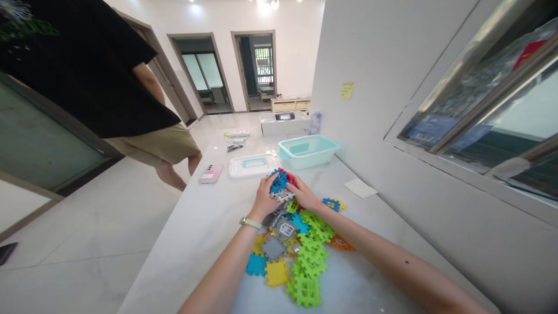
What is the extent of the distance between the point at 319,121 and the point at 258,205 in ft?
2.351

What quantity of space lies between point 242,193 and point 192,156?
0.868 m

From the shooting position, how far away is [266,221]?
16.46 inches

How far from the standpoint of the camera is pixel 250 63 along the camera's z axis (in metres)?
5.505

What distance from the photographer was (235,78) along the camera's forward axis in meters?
3.290

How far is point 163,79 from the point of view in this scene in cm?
239.3

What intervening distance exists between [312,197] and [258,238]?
0.681 feet

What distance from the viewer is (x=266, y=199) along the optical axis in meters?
0.374

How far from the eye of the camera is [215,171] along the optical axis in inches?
24.56

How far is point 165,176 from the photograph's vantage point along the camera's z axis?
1.068 meters

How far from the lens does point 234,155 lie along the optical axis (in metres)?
0.753

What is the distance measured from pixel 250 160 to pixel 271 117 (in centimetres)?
56.1

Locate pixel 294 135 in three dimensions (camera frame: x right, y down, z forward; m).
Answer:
(0.115, -0.219, 1.071)

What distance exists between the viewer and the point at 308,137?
67.5 cm

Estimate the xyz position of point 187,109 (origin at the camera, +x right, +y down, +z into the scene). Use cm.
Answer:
(-222.2, -151.2, 318.5)

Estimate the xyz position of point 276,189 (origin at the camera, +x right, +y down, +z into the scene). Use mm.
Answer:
(-7, 120, 390)
